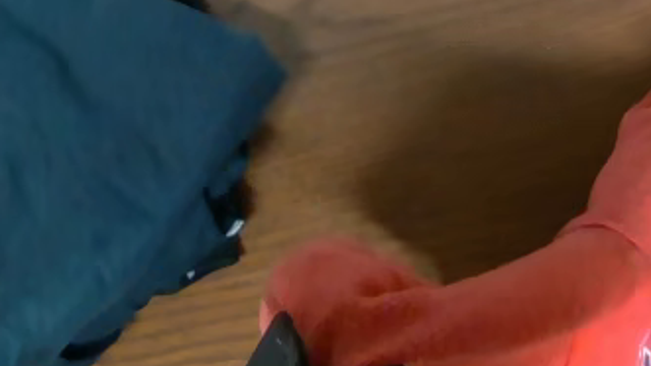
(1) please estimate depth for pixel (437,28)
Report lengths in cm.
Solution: about 43.6 cm
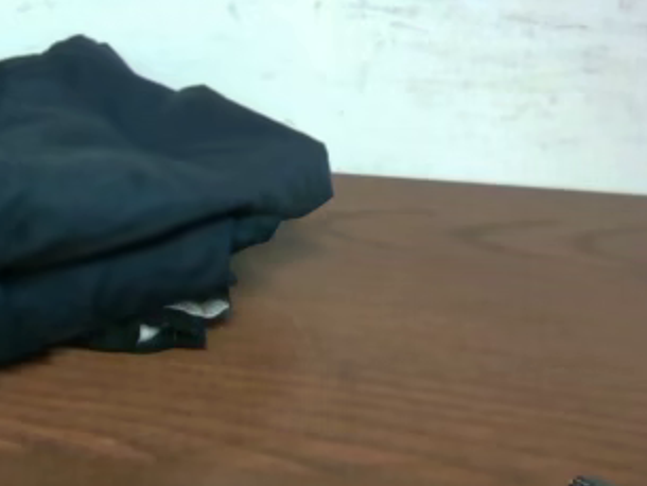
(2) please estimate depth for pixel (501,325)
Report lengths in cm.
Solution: about 44.9 cm
